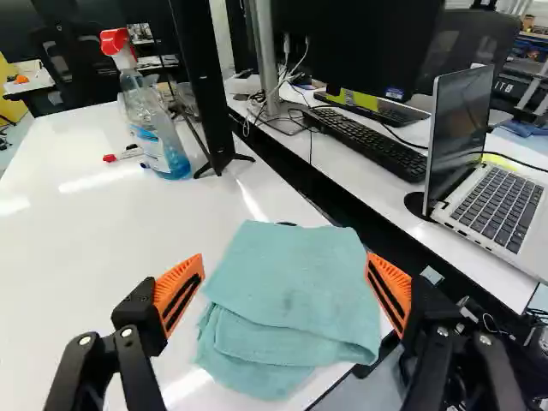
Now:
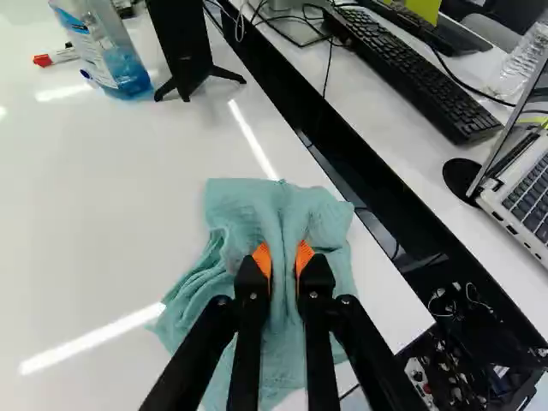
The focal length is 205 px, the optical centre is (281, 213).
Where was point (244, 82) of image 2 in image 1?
[254, 161]
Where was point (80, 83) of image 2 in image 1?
[139, 171]
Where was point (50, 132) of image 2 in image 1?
[120, 204]
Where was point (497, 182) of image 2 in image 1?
[445, 203]
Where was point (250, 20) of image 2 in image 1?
[253, 123]
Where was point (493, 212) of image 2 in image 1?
[445, 223]
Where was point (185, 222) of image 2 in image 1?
[224, 253]
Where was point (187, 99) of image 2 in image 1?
[220, 175]
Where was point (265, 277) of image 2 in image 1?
moved
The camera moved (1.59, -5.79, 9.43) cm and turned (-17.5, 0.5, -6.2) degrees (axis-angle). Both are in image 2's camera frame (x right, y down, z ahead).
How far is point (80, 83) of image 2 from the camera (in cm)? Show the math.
Match in image 1: (139, 171)
Lens distortion: too large to triangulate
Depth by eye: about 34.1 cm
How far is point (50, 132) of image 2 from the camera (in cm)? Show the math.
Match in image 1: (120, 204)
Lens distortion: too large to triangulate
Depth by eye: about 28.6 cm
